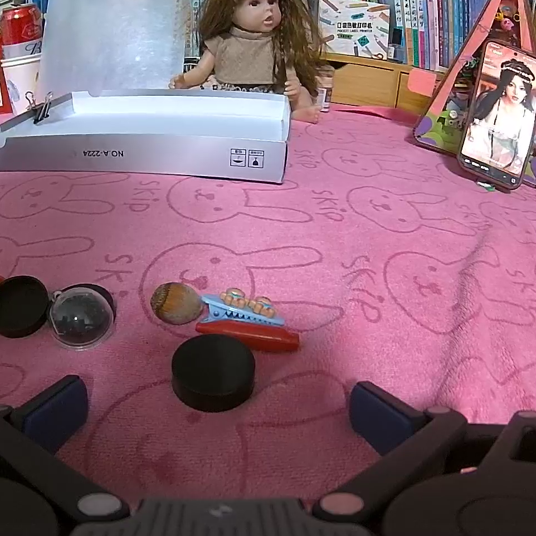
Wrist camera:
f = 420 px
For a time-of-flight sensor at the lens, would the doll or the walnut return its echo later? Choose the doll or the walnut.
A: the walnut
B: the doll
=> B: the doll
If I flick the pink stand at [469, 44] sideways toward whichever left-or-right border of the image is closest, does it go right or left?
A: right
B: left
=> A: right
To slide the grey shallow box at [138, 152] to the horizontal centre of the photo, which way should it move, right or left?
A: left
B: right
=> B: right
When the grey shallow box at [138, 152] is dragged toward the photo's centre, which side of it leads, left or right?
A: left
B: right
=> B: right
